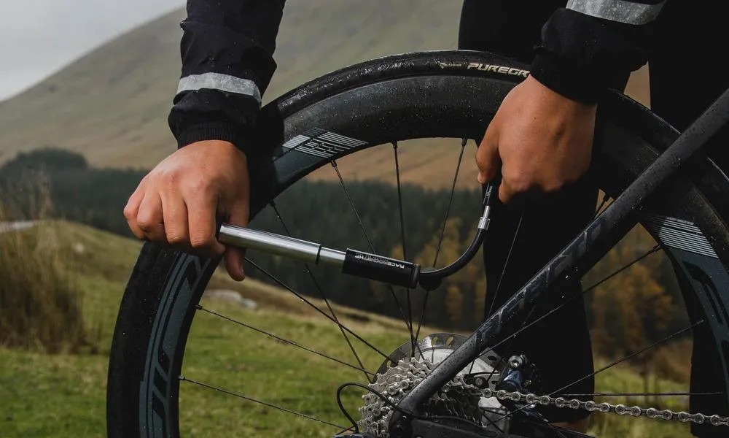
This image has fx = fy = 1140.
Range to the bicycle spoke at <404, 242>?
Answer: 1.26 m
